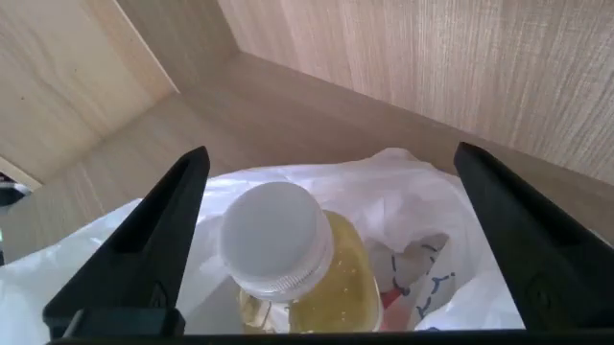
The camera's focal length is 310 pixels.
the surface at x=243, y=116 camera depth: 47 centimetres
the surface at x=552, y=73 distance from lens: 23 centimetres
depth of the surface at x=519, y=98: 26 centimetres
lens-to-surface at x=563, y=31 distance: 21 centimetres
the surface at x=532, y=158 camera depth: 28 centimetres
the surface at x=379, y=270 camera range: 23 centimetres
